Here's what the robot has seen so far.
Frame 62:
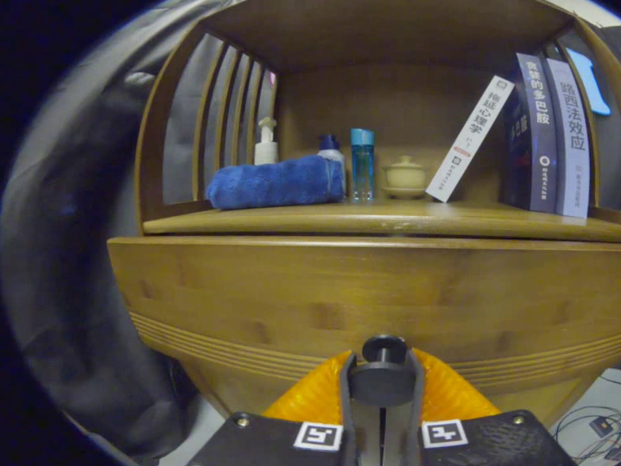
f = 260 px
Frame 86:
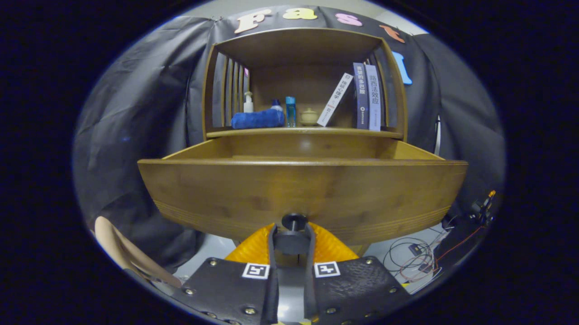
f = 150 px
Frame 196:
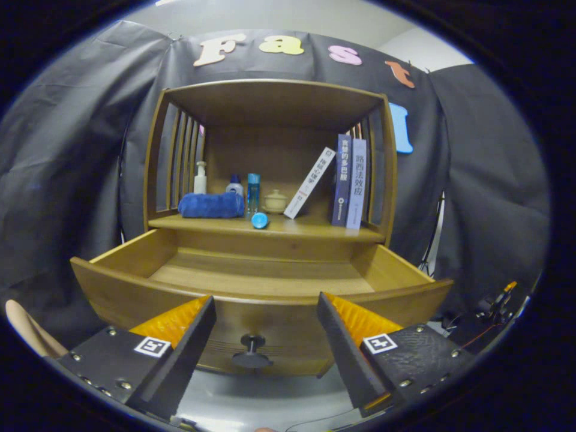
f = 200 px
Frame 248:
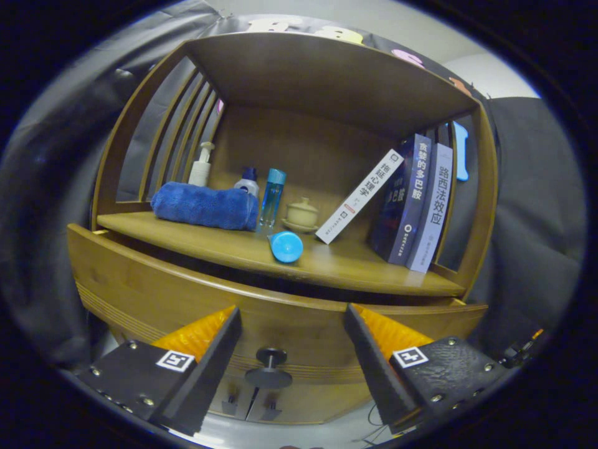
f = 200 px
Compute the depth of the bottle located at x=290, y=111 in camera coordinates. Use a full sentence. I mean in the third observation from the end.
The z-distance from the camera to the bottle located at x=290, y=111 is 54.7 centimetres.

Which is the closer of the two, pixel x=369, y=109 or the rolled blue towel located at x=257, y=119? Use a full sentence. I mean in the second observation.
Of pixel x=369, y=109 and the rolled blue towel located at x=257, y=119, the one in front from the camera's view is pixel x=369, y=109.

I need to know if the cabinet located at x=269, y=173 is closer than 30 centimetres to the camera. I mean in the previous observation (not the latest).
no

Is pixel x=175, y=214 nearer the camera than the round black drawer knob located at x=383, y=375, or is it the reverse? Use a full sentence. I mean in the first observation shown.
Of pixel x=175, y=214 and the round black drawer knob located at x=383, y=375, the one in front from the camera's view is the round black drawer knob located at x=383, y=375.

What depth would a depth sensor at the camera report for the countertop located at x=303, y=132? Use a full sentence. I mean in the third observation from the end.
The distance from the camera to the countertop located at x=303, y=132 is 32.2 centimetres.

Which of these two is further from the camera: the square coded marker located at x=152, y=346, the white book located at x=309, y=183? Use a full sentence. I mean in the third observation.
Of the square coded marker located at x=152, y=346 and the white book located at x=309, y=183, the more remote from the camera is the white book.

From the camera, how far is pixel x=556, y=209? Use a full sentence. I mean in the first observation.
From where the picture was taken, pixel x=556, y=209 is about 19.0 centimetres away.

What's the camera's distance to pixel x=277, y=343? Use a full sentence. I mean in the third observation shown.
The distance from the camera to pixel x=277, y=343 is 16.7 centimetres.

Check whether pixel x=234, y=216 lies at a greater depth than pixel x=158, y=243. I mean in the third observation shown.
yes

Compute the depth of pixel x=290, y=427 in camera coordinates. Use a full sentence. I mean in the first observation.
The camera sees pixel x=290, y=427 at a depth of 6.2 centimetres.

